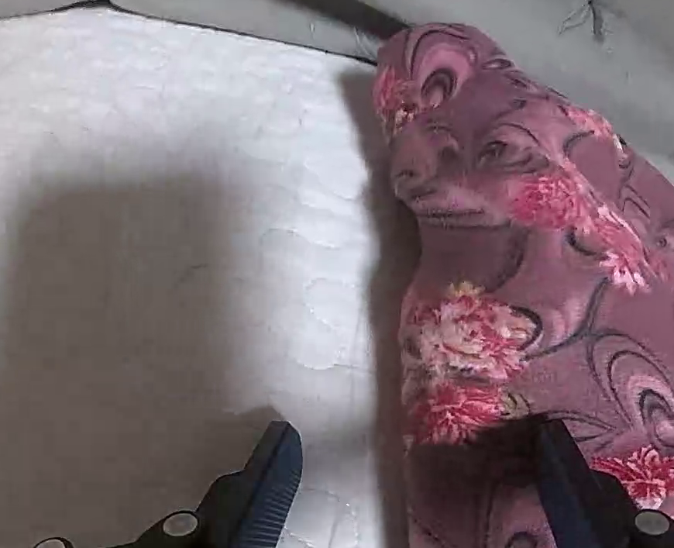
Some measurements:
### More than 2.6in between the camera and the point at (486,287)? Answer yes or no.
Yes.

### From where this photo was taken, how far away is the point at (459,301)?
Approximately 4.8in.

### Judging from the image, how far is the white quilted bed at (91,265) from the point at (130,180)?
Approximately 1.4in.

